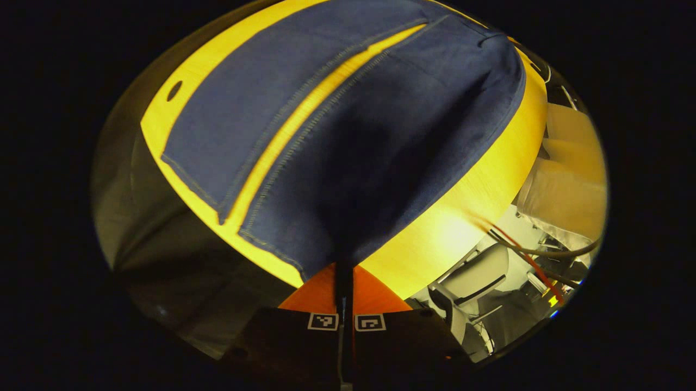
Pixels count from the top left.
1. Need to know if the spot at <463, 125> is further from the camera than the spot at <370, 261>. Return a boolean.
False
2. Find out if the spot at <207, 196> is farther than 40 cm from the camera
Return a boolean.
False
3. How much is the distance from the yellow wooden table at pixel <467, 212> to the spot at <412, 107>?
Taking depth into account, the yellow wooden table at pixel <467, 212> and the spot at <412, 107> are 18.2 cm apart.
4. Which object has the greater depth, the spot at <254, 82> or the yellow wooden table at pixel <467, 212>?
Measured from the camera, the farther of the spot at <254, 82> and the yellow wooden table at pixel <467, 212> is the yellow wooden table at pixel <467, 212>.
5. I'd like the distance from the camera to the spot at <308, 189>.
The z-distance from the camera to the spot at <308, 189> is 18.9 cm.
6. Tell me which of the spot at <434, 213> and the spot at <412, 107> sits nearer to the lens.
Of the spot at <434, 213> and the spot at <412, 107>, nearest the camera position is the spot at <412, 107>.
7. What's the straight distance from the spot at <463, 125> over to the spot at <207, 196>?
distance from the spot at <463, 125> to the spot at <207, 196> is roughly 34.8 cm
